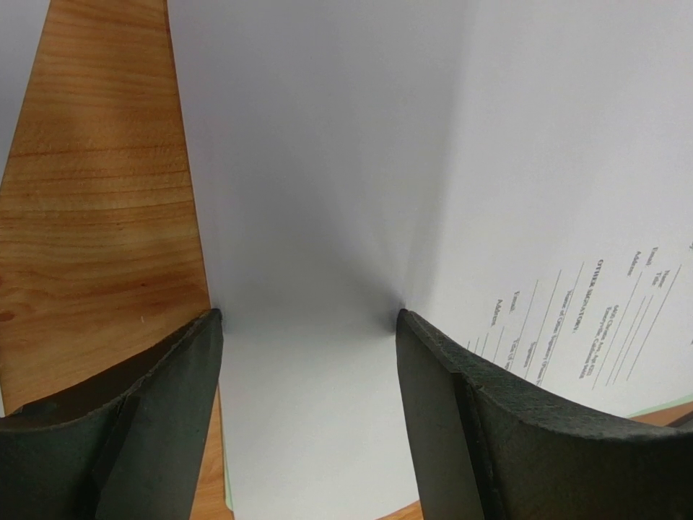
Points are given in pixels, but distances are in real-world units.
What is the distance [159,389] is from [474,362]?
0.07 meters

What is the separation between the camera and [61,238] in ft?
0.38

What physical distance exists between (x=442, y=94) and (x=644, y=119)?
90 millimetres

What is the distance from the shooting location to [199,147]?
0.12 metres

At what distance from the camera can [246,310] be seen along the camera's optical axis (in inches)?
6.00

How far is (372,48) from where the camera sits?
128mm

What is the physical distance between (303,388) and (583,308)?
13.5cm

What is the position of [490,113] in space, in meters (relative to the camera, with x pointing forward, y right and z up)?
(0.155, 0.046, 0.047)

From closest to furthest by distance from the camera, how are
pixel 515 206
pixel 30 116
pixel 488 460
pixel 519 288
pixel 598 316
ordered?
pixel 488 460
pixel 30 116
pixel 515 206
pixel 519 288
pixel 598 316

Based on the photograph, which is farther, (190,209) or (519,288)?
(519,288)

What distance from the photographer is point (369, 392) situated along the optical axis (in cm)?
19.7

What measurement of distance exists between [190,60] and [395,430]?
17.5 cm

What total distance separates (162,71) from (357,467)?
186 millimetres

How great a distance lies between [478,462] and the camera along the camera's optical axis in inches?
3.19

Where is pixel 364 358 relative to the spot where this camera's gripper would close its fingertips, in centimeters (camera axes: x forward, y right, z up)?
(3.7, 2.0, -1.8)

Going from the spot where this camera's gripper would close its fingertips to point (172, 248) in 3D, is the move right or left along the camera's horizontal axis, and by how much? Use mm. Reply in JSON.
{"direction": "left", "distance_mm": 37}

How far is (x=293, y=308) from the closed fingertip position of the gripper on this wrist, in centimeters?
1.3

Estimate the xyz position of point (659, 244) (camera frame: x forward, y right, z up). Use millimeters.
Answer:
(222, 141, 7)

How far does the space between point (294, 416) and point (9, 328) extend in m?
0.11

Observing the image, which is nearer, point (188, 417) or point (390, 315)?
point (188, 417)

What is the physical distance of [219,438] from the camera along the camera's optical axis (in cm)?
17.5

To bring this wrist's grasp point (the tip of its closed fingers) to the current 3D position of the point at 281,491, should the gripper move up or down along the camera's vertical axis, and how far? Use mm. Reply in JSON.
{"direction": "down", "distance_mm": 83}

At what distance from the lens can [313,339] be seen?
0.17 m

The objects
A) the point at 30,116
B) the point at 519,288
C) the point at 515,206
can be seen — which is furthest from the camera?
the point at 519,288

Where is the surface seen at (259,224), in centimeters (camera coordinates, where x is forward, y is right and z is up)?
(14.0, -2.6, 1.1)

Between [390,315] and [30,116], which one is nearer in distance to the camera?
[30,116]

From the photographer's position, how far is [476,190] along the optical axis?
16.7cm
